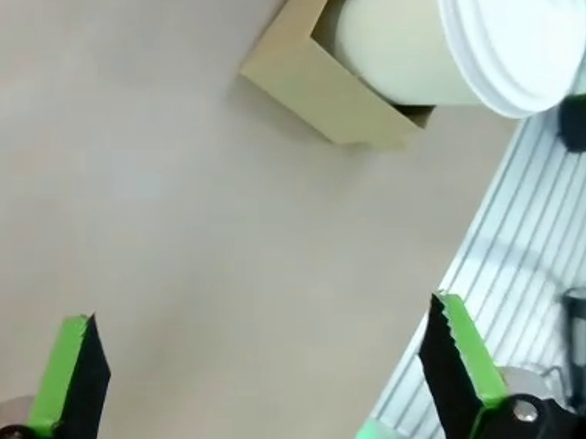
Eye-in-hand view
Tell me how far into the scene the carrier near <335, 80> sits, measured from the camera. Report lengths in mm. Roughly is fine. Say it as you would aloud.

two hundred eighty-one millimetres

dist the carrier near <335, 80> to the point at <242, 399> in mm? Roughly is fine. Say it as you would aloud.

two hundred seven millimetres

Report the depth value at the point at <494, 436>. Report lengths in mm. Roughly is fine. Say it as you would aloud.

ninety-two millimetres

